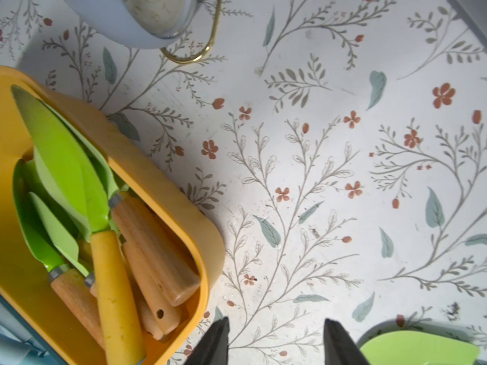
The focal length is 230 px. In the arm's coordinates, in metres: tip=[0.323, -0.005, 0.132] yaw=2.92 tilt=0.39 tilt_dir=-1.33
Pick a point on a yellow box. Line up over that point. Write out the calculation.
Yellow box: at (35, 298)
Going straight down, the gripper lands at: (303, 244)
Error right in the image ≈ -0.234 m
Error up in the image ≈ -0.044 m
Image right, in the arm's axes = (cos(yaw), sin(yaw)) = (cos(2.92), sin(2.92)) = (-0.976, 0.220)
Image up, in the arm's axes = (-sin(yaw), cos(yaw)) = (-0.220, -0.976)
Move = error right · image right + error up · image up = -0.234 · (-0.976, 0.220) + (-0.044) · (-0.220, -0.976) = (0.238, -0.009) m
Target = tip + move = (0.323, -0.005) + (0.238, -0.009) = (0.561, -0.014) m
Distance to move = √(0.238² + (-0.009)²) = 0.238 m
Lined up before the move (within 0.02 m)? 0.238 ≥ 0.02, so no
